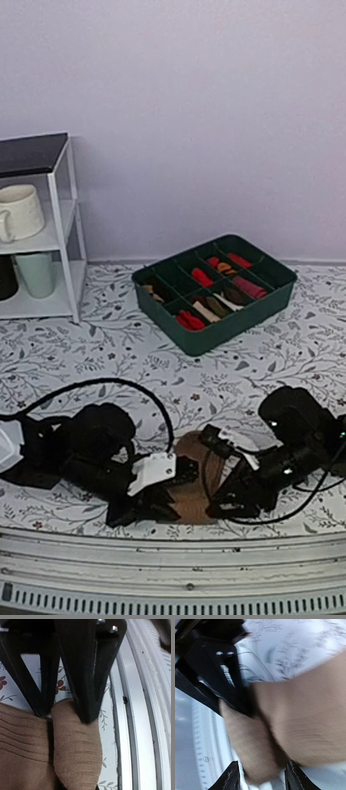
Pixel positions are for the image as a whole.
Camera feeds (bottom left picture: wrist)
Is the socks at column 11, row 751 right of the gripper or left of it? left
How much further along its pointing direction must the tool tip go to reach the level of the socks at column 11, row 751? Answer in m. 0.021
